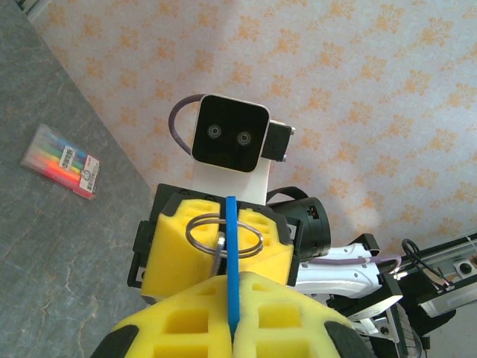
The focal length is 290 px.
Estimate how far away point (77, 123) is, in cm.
63.7
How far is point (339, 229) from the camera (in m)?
0.764
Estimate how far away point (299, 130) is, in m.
0.694
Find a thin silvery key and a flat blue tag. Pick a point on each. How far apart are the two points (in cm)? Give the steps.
Thin silvery key: at (218, 252), depth ≈ 10.2 cm
Flat blue tag: at (232, 239), depth ≈ 6.9 cm
Offset in the image plane ≈ 1.3 cm
Depth offset = 10.2 - 6.9 = 3.3 cm
Straight-line distance = √(offset in the image plane² + depth offset²) = √(1.3² + 3.3²) = 3.5 cm
